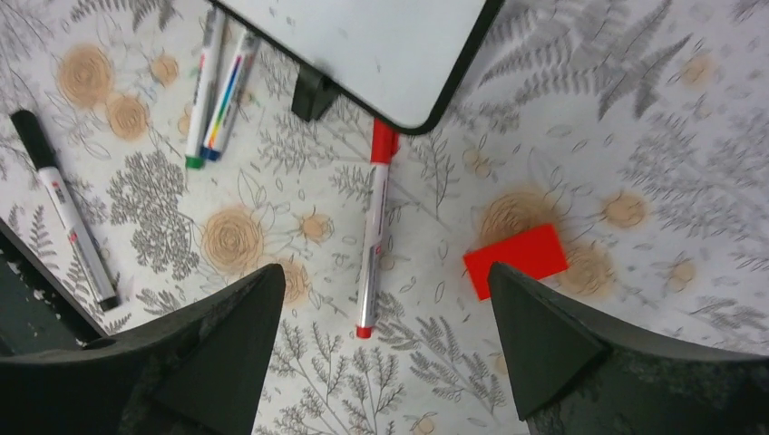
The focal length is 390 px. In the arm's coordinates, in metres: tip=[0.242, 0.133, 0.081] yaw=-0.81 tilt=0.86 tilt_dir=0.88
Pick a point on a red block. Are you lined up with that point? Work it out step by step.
Red block: at (530, 251)
Where the gripper would land if lowered vertically: (407, 250)
Gap right in the picture ≈ 0.066 m
Gap up in the picture ≈ 0.002 m
Picture right, in the arm's axes = (cos(yaw), sin(yaw)) = (cos(-0.81), sin(-0.81)) = (0.689, -0.724)
Picture up, in the arm's axes = (-sin(yaw), cos(yaw)) = (0.724, 0.689)
Move = gap right × picture right + gap up × picture up = 0.066 × (0.689, -0.724) + 0.002 × (0.724, 0.689) = (0.047, -0.046) m
New position = tip + move = (0.242, 0.133) + (0.047, -0.046) = (0.289, 0.087) m
Length of the move = √(0.047² + (-0.046)²) = 0.066 m
Lined up (within 0.02 m)? 0.066 ≥ 0.02, so no
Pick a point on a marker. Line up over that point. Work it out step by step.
Marker: at (23, 118)
Where the gripper would land if lowered vertically: (407, 250)
Gap right in the picture ≈ -0.248 m
Gap up in the picture ≈ 0.085 m
Picture right, in the arm's axes = (cos(yaw), sin(yaw)) = (cos(-0.81), sin(-0.81)) = (0.689, -0.724)
Picture up, in the arm's axes = (-sin(yaw), cos(yaw)) = (0.724, 0.689)
Move = gap right × picture right + gap up × picture up = -0.248 × (0.689, -0.724) + 0.085 × (0.724, 0.689) = (-0.109, 0.238) m
New position = tip + move = (0.242, 0.133) + (-0.109, 0.238) = (0.133, 0.371) m
Length of the move = √((-0.109)² + 0.238²) = 0.262 m
Lined up to begin with (within 0.02 m)? 0.262 ≥ 0.02, so no
